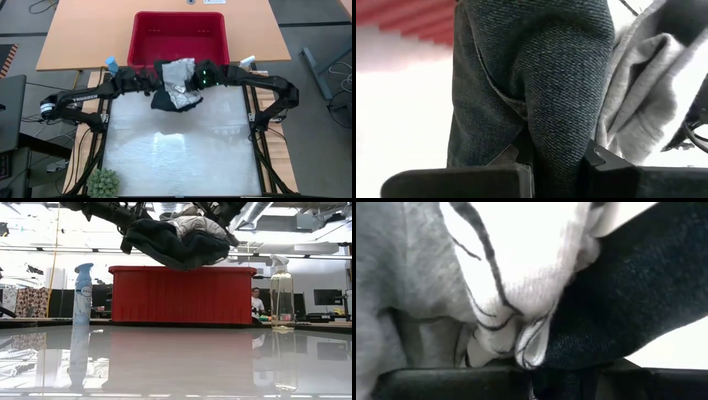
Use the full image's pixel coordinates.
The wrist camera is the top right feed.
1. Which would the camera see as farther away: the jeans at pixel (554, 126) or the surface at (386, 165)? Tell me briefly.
I'd go with the surface at (386, 165).
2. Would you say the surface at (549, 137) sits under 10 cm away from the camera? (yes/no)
Yes
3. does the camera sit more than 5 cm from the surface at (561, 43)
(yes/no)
Yes
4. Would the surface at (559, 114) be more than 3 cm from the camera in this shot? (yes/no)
Yes
